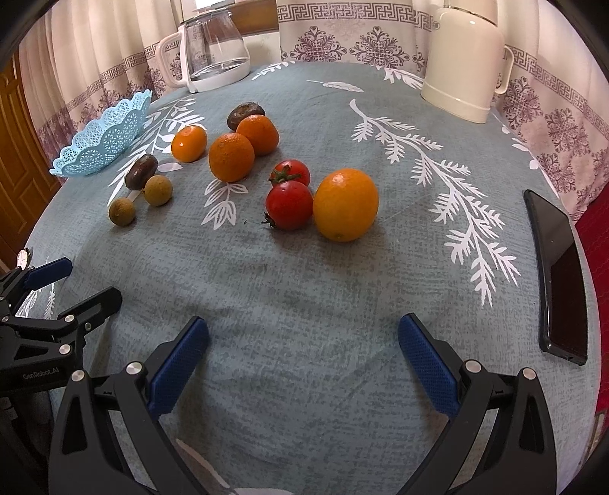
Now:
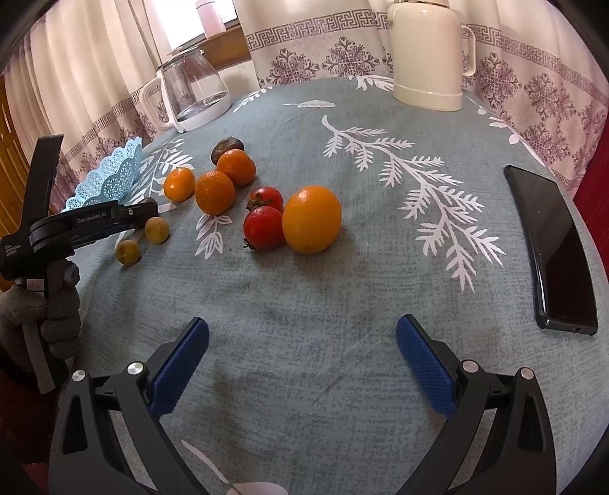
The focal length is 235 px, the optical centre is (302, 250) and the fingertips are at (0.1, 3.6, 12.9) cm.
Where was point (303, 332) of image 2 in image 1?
[328, 329]
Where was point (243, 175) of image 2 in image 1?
[265, 144]
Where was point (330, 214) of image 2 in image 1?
[368, 203]
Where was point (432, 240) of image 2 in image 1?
[459, 249]
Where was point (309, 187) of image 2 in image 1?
[346, 170]
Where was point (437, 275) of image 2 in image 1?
[463, 285]
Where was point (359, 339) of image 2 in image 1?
[385, 342]
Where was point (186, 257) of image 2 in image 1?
[191, 224]
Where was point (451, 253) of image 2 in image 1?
[475, 265]
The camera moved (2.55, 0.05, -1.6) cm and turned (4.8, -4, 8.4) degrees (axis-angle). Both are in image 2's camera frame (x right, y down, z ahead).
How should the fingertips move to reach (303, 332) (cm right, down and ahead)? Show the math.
Match in image 1: (328, 329)
Lens distortion: small
With the camera's turn undone = (328, 329) rotated by (-4.8, 4, -8.4) degrees = (359, 347)
Shift in x = 359 - 303 = 56 px
Pixels from centre = 359 - 302 = 57 px
Depth = (focal length * move right - pixels from centre * move ahead) / shift = (235 * 2.55 - 57 * (-1.6)) / 56 = (599.25 - (-91.2)) / 56 = 690.45 / 56 = 12.3 cm
Right of the camera: about 0.1 cm
Down from the camera: about 4.5 cm
Offset = (right, down, depth) - fingertips = (0.1, 4.5, 12.3) - (0.1, 3.6, 12.9) = (0.0, 0.9, -0.6) cm
Between the fingers? yes
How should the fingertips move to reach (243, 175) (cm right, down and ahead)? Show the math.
Match in image 1: (265, 144)
Lens distortion: small
With the camera's turn undone = (265, 144) rotated by (-4.8, 4, -8.4) degrees = (270, 173)
Shift in x = 270 - 243 = 27 px
Pixels from centre = 270 - 302 = -32 px
Depth = (focal length * move right - pixels from centre * move ahead) / shift = (235 * 2.55 - (-32) * (-1.6)) / 27 = (599.25 - 51.2) / 27 = 548.05 / 27 = 20.3 cm
Right of the camera: about -5.5 cm
Down from the camera: about -6.9 cm
Offset = (right, down, depth) - fingertips = (-5.5, -6.9, 20.3) - (0.1, 3.6, 12.9) = (-5.6, -10.5, 7.4) cm
Between the fingers? no
